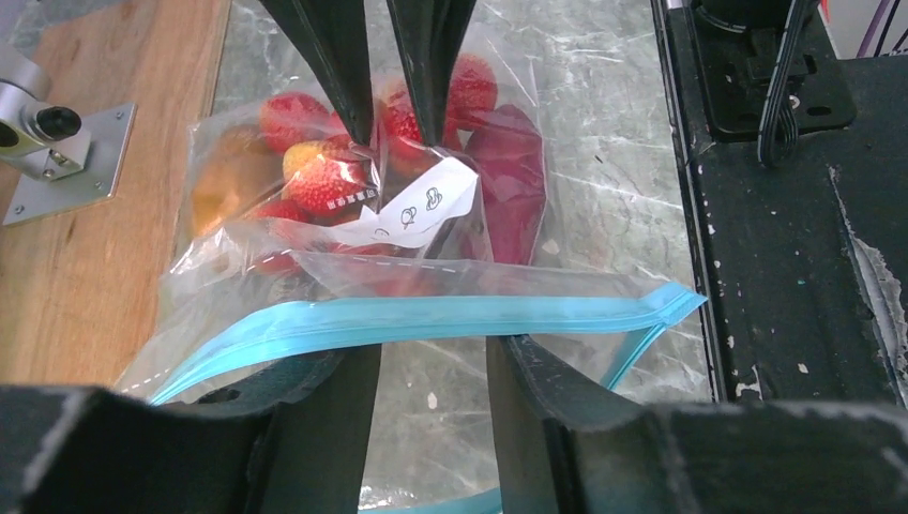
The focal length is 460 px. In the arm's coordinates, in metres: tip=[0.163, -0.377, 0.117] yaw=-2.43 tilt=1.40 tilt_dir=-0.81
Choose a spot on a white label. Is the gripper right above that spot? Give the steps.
White label: at (433, 200)
Spot straight below the gripper: (487, 386)
Gap right in the picture ≈ -0.006 m
Gap up in the picture ≈ 0.056 m
Picture right, in the arm's axes = (cos(yaw), sin(yaw)) = (cos(-2.43), sin(-2.43)) = (-0.757, -0.653)
Picture up, in the arm's axes = (-sin(yaw), cos(yaw)) = (0.653, -0.757)
Move = gap right × picture right + gap up × picture up = -0.006 × (-0.757, -0.653) + 0.056 × (0.653, -0.757) = (0.041, -0.038) m
New position = tip + move = (0.163, -0.377) + (0.041, -0.038) = (0.204, -0.415) m
Length of the move = √(0.041² + (-0.038)²) = 0.056 m
Lined up (within 0.02 m)? 0.056 ≥ 0.02, so no
